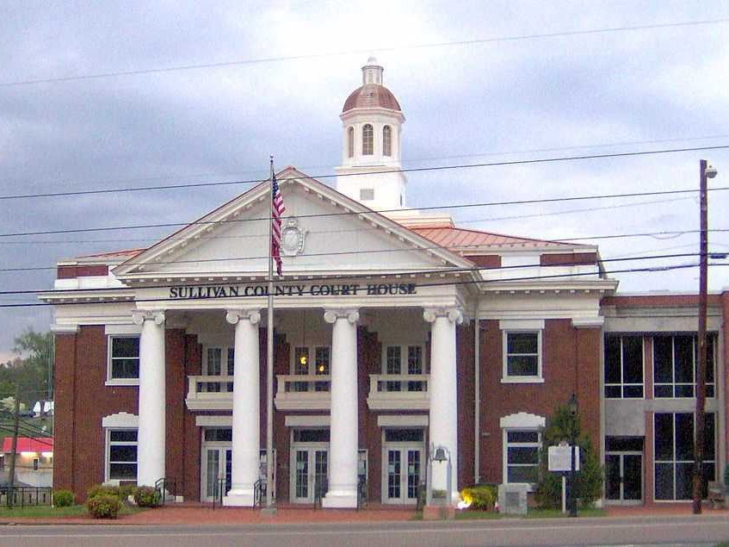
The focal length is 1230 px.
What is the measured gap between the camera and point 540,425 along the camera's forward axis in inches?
1791

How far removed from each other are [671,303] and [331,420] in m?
14.3

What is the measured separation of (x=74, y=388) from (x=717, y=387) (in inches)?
988

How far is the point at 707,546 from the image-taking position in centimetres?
2265

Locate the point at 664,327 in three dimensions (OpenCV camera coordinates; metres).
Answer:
(11.49, 2.08, 46.92)

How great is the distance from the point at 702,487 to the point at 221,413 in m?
17.8

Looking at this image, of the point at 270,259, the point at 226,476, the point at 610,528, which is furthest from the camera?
the point at 226,476

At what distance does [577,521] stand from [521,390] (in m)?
12.4

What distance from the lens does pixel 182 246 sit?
141 feet

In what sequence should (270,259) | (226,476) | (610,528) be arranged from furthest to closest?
(226,476), (270,259), (610,528)

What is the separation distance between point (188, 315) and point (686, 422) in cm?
1950

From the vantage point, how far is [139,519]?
38.0 meters

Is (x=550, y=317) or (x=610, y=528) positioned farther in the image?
(x=550, y=317)

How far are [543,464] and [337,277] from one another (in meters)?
9.91

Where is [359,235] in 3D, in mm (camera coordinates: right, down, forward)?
(-177, -1302, 42298)

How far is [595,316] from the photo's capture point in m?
45.6

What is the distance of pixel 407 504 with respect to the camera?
44475mm

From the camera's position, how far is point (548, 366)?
4594 cm

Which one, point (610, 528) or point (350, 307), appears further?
point (350, 307)

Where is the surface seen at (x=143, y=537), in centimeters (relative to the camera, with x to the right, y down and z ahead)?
(-518, 619, 2895)

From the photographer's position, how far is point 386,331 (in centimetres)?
4618

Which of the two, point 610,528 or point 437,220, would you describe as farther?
point 437,220

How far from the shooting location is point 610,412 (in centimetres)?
4728
